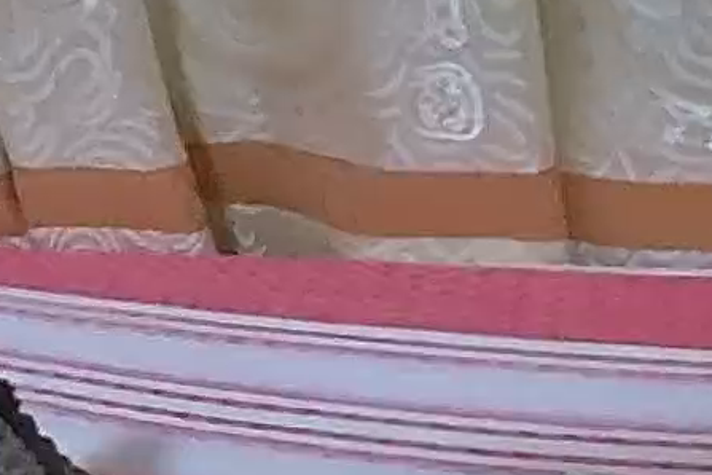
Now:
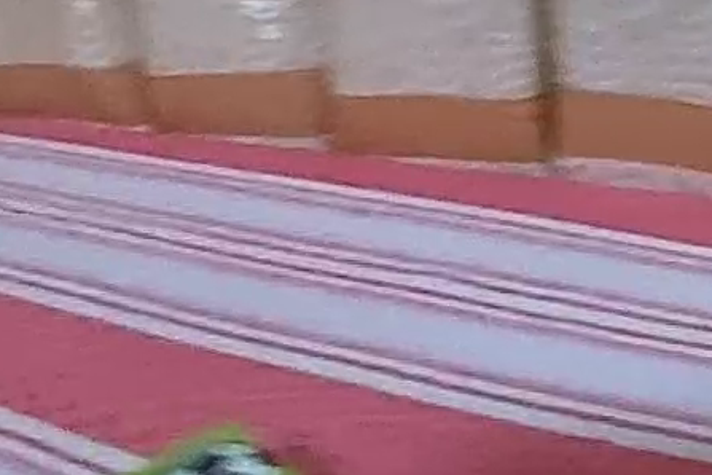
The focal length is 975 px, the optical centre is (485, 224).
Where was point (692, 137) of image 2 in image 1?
[119, 200]
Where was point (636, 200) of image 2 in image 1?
[81, 262]
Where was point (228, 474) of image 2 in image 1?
out of view
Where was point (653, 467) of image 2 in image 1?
out of view
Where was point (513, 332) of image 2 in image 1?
out of view
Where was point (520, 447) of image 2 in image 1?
out of view
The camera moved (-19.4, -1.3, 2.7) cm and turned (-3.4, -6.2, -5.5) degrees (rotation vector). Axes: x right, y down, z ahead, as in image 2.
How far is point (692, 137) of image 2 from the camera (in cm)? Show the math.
In image 1: (119, 200)
Lens distortion: too large to triangulate
Depth ≈ 38.6 cm
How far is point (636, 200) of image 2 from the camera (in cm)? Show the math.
In image 1: (81, 262)
Lens distortion: too large to triangulate
Depth ≈ 39.3 cm
